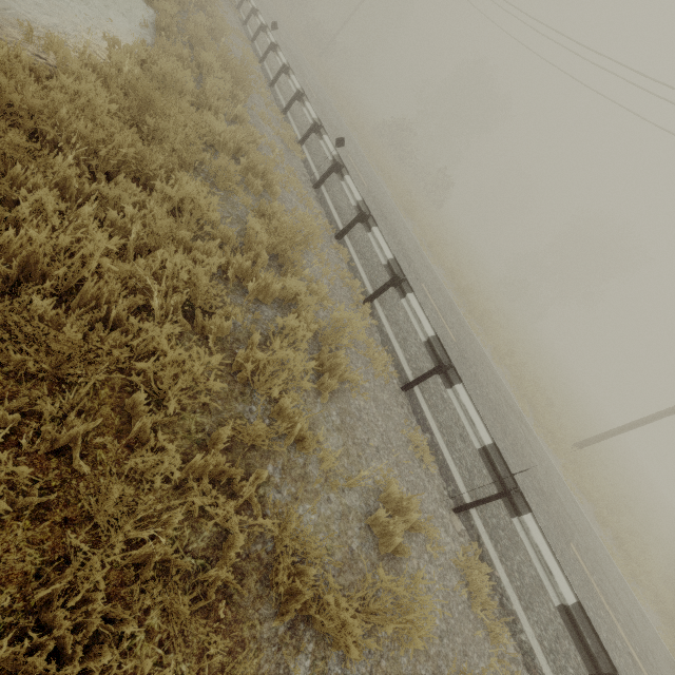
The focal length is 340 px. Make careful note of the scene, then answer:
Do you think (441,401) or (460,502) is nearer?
(460,502)

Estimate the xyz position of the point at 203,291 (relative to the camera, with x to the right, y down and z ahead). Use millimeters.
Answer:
(-1437, -490, 3605)

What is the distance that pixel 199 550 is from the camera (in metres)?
2.52

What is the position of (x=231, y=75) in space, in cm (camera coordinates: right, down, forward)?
(-274, -677, 872)

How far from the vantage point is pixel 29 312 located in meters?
2.51

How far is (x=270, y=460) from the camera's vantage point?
129 inches

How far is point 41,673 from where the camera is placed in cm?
160

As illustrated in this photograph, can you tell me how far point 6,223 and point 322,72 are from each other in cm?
3202

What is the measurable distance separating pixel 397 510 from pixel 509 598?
231 cm

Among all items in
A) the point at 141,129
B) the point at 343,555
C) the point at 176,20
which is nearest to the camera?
the point at 343,555

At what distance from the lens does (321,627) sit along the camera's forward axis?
2584 mm

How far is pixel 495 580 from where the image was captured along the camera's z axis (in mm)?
4648

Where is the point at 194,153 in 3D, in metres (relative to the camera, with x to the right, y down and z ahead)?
(-2.14, -2.75, 5.05)

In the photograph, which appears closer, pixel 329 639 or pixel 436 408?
pixel 329 639

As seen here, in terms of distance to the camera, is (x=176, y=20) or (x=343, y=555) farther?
(x=176, y=20)

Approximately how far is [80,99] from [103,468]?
3.97 metres

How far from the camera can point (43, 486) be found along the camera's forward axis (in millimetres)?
2123

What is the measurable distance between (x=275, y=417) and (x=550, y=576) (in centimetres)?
414

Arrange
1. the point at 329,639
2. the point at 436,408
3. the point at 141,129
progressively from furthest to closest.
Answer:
the point at 436,408 > the point at 141,129 > the point at 329,639

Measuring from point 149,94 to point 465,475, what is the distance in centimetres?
784
